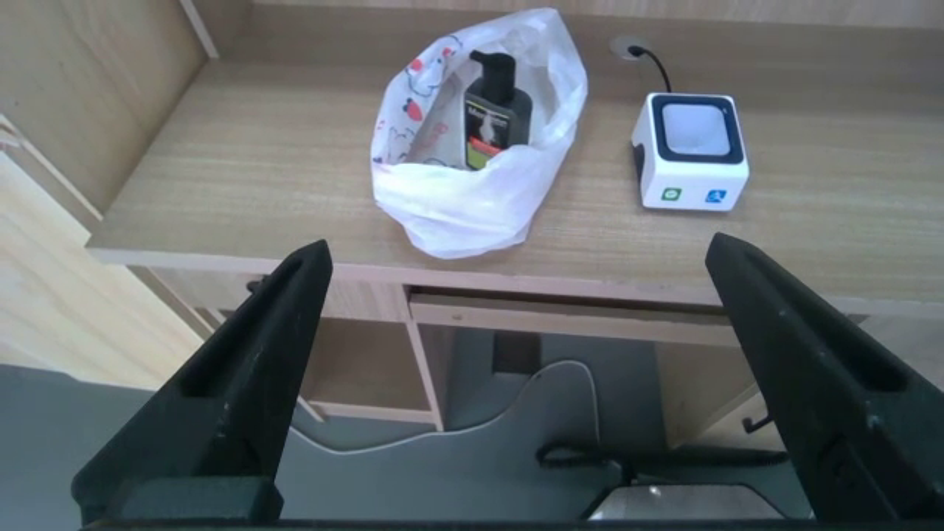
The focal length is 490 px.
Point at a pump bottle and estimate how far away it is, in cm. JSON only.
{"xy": [494, 109], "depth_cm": 46.4}
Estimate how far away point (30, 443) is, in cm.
108.9
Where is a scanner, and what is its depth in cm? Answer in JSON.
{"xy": [693, 140], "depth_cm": 49.1}
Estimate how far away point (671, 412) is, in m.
1.043
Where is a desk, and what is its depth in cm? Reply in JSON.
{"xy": [266, 162], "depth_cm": 55.7}
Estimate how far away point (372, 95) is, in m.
0.624
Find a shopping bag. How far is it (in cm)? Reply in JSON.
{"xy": [459, 221], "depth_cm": 44.2}
